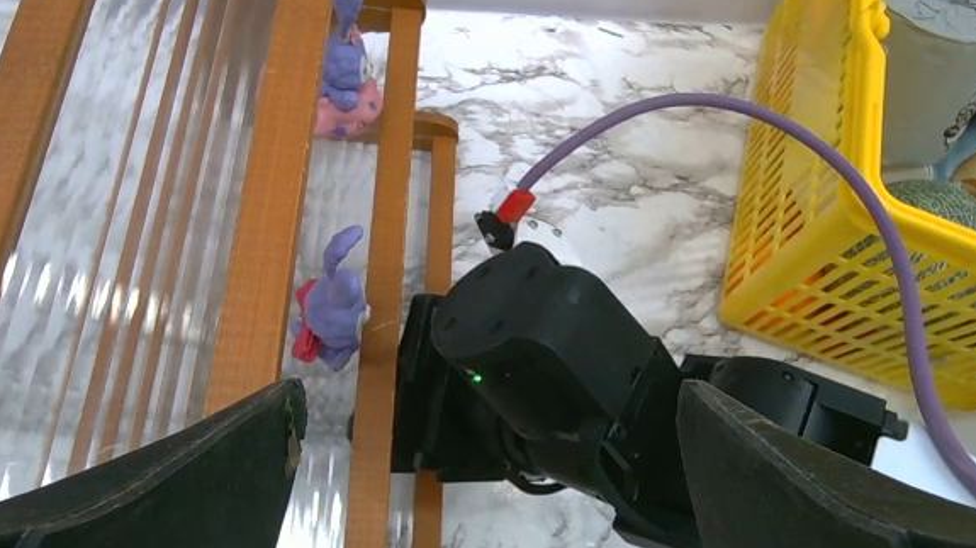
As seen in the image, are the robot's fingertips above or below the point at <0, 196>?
Below
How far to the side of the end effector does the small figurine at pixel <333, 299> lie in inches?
Left: 3.0 inches
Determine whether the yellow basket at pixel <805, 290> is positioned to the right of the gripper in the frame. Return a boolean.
True
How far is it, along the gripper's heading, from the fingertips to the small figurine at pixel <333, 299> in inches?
4.5 inches
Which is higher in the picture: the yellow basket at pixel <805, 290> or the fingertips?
The yellow basket at pixel <805, 290>
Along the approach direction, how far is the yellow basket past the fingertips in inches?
9.6 inches
